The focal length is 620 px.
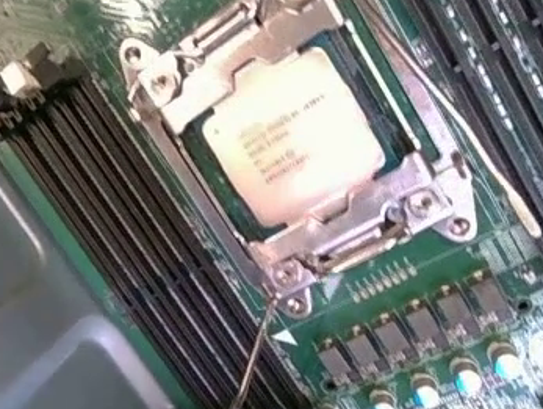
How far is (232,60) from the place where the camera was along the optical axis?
0.18 meters

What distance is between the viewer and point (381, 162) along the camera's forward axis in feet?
0.59

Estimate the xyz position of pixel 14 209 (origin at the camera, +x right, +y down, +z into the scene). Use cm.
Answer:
(-8.9, 0.1, 20.7)

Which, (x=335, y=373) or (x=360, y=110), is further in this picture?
(x=335, y=373)

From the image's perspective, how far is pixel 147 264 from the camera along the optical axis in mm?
209

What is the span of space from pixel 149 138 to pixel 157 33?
0.104 ft

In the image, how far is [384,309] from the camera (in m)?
0.20

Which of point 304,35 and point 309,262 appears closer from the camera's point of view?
point 304,35

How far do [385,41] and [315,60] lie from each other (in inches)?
0.78

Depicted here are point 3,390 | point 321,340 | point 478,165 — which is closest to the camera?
point 3,390

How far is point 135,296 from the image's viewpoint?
0.695ft

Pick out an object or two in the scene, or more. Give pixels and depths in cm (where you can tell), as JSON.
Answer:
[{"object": "cpu", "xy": [294, 140], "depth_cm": 18.2}, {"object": "thin wire socket lever", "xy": [246, 383]}]

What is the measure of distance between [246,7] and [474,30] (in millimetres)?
60

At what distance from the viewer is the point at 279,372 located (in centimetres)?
20.9

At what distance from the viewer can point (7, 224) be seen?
0.20 meters

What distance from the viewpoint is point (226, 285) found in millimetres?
206

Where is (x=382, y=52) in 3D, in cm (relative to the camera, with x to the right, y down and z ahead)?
(3.0, -4.1, 17.9)

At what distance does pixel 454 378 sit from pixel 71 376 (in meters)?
0.12
